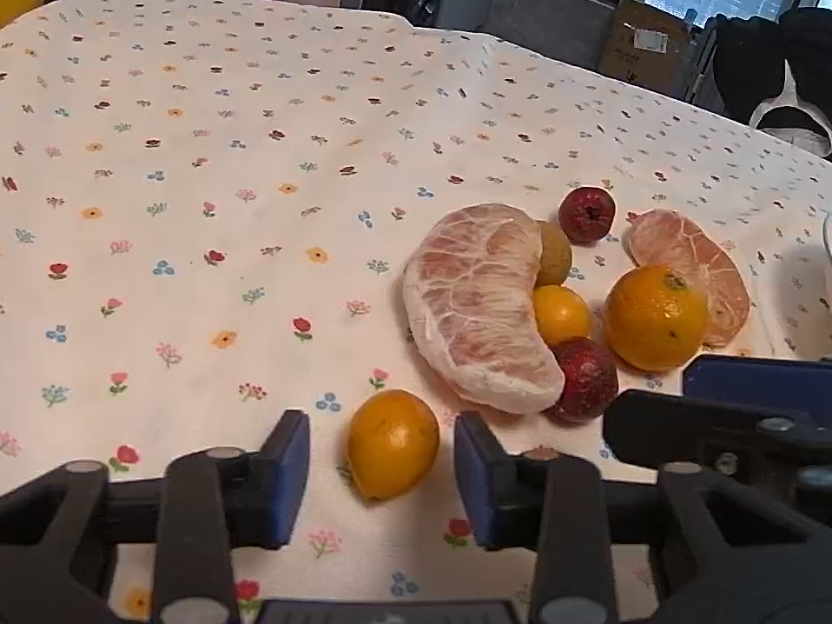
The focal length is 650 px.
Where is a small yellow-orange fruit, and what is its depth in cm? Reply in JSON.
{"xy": [392, 442], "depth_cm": 15.4}
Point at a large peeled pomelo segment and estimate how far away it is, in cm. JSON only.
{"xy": [479, 310], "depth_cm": 19.7}
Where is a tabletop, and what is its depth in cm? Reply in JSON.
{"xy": [132, 180], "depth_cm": 23.9}
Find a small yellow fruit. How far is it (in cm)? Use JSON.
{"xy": [559, 313], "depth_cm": 20.4}
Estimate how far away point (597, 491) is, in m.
0.088
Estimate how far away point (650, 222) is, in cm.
27.6
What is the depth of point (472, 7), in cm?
240.1
